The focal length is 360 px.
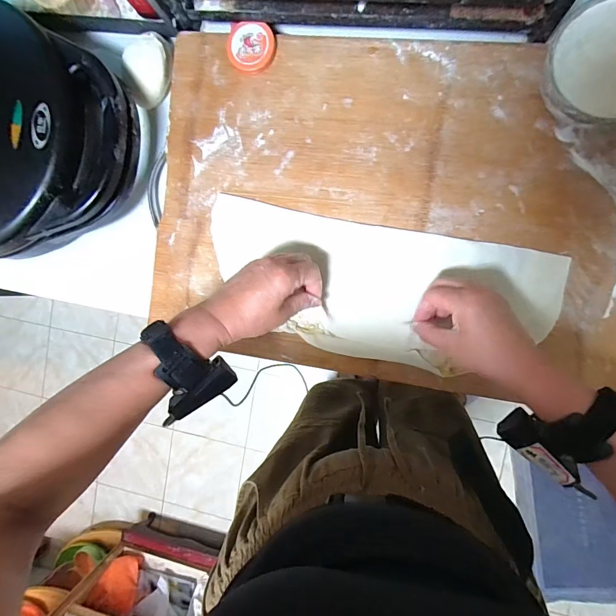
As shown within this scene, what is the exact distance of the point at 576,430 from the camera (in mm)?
289

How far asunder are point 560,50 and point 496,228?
17.5cm

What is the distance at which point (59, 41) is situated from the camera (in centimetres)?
43.0

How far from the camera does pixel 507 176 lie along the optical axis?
16.06 inches

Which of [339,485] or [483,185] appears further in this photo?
[483,185]

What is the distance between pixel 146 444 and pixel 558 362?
1498mm

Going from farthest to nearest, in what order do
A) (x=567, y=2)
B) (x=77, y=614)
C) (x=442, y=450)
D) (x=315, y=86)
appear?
(x=77, y=614) → (x=442, y=450) → (x=315, y=86) → (x=567, y=2)

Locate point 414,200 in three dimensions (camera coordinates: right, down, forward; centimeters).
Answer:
(12.4, -12.5, 42.4)

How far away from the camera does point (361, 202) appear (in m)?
0.435

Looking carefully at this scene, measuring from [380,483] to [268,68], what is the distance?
19.20 inches

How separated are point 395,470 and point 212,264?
324 millimetres

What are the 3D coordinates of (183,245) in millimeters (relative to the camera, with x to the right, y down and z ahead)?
(-164, -83, 478)

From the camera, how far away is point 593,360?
0.405 m

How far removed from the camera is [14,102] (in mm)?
413

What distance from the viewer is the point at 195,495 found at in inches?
55.18

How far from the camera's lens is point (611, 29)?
13.46 inches

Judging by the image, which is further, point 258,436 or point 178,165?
point 258,436

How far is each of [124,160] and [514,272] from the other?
0.474 metres

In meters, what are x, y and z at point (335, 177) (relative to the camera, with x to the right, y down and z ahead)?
(0.034, -0.157, 0.439)

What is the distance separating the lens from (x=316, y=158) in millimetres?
442

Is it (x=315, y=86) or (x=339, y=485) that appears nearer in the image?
(x=339, y=485)

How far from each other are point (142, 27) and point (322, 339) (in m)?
0.479

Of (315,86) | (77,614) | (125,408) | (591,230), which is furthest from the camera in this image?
(77,614)
